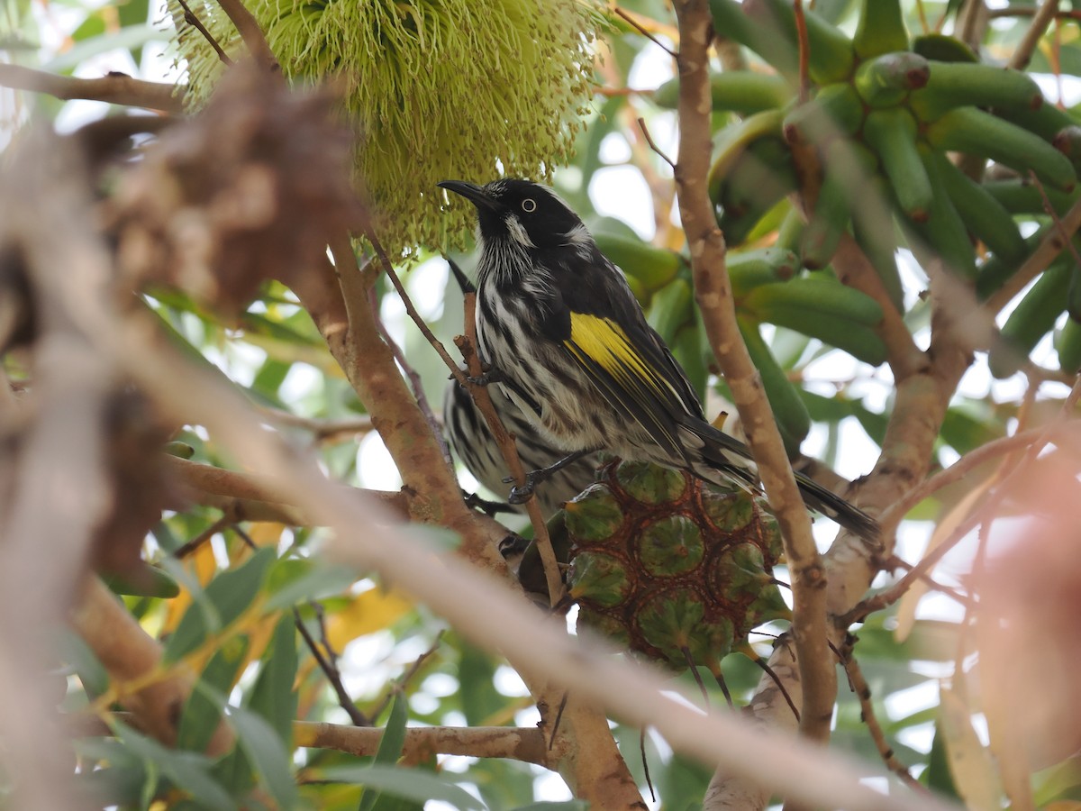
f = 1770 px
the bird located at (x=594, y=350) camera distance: 51 cm
